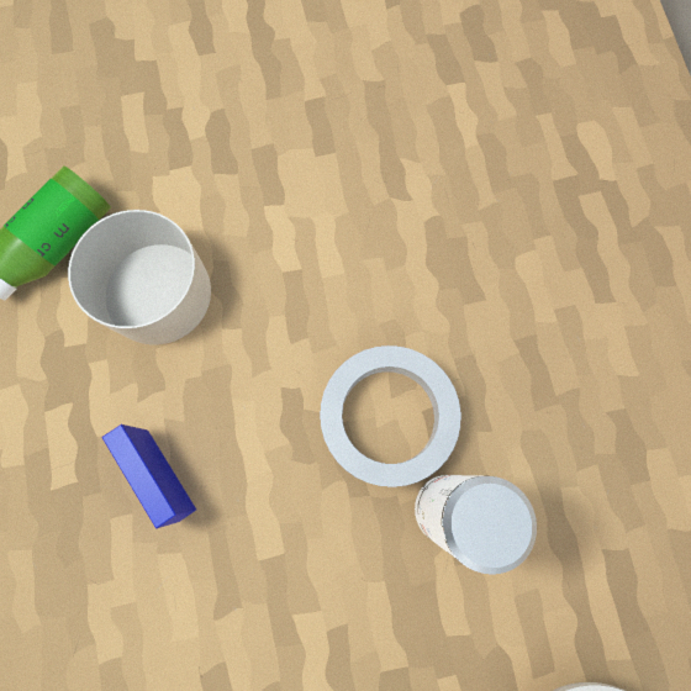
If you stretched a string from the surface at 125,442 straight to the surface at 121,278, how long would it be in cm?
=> about 15.8 centimetres
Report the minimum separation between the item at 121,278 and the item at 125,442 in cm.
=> about 6.9 centimetres
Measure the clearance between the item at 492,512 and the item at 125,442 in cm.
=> about 17.2 centimetres
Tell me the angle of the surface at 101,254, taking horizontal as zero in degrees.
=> about 88°
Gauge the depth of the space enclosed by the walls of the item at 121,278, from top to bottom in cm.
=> about 6.0 centimetres
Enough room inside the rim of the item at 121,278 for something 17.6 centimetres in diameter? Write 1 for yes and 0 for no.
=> 0
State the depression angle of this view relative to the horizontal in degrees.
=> about 77°
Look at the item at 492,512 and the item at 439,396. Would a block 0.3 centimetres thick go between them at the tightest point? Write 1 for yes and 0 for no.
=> 1
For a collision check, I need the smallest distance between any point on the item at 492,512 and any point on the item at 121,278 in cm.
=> about 22.8 centimetres
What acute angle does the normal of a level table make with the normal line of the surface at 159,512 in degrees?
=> about 0°
